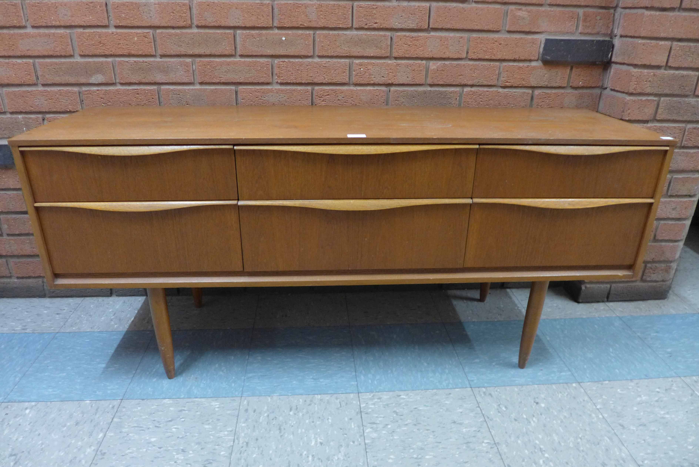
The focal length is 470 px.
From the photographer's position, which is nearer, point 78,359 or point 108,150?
point 108,150

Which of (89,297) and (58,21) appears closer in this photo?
(58,21)

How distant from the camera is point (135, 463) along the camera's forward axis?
1.27 meters

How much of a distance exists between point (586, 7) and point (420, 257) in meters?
1.21

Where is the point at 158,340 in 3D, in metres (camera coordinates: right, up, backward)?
(-0.62, -0.35, -1.52)

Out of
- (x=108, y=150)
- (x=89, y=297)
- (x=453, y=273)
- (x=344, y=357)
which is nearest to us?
(x=108, y=150)

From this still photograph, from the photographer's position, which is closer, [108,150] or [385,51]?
[108,150]

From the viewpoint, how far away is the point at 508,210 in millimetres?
1341

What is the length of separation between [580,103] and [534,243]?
33.2 inches

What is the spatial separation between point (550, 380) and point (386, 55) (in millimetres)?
1312

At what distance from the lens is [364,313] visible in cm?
196

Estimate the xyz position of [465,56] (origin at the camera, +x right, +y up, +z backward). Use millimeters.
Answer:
(444, 679, -1783)

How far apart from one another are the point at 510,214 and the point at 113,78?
1484 mm

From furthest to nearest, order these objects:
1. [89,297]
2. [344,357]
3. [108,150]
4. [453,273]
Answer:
[89,297] > [344,357] > [453,273] > [108,150]

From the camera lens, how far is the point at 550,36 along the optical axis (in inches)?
70.2

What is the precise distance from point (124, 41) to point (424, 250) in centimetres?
131

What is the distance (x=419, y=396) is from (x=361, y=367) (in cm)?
24

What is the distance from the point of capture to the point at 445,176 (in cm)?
129

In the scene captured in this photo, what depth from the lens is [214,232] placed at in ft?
4.32

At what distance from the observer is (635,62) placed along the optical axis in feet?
5.60

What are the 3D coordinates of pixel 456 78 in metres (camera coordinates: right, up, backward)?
(0.42, 0.60, -1.81)

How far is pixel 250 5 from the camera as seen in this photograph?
1.66 meters

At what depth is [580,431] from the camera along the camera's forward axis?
55.1 inches
